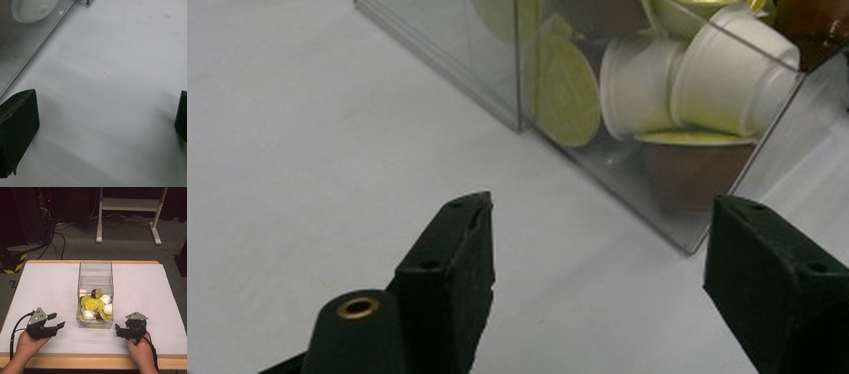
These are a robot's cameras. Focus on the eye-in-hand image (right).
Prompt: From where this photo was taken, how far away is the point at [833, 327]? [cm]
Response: 6.7cm.

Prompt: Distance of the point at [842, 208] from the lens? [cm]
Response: 25.8cm.

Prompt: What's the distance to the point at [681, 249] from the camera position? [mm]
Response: 245mm.

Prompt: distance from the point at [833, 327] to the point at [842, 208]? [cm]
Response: 24.2cm.

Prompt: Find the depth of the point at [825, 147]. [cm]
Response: 29.7cm.

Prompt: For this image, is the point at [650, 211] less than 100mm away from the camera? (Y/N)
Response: N.

